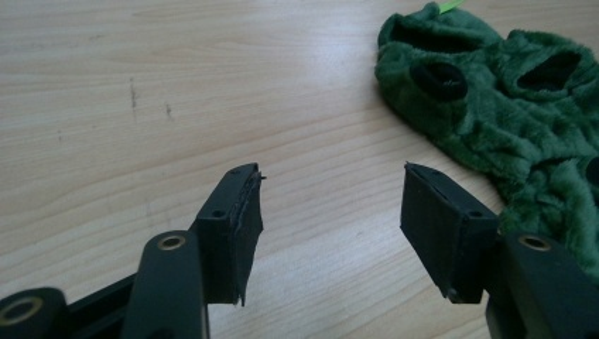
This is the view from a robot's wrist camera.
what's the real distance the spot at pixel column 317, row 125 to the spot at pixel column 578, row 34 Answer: Around 33.3 centimetres.
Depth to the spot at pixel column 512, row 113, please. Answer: Around 20.2 centimetres.
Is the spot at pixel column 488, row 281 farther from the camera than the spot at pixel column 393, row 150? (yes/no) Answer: No.
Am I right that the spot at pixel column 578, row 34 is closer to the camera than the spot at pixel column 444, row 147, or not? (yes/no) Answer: No.
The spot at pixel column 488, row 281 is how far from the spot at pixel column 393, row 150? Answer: Around 14.5 centimetres.
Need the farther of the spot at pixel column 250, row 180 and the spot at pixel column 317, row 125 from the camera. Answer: The spot at pixel column 317, row 125.
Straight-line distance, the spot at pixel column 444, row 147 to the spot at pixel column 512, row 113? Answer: Around 4.7 centimetres.
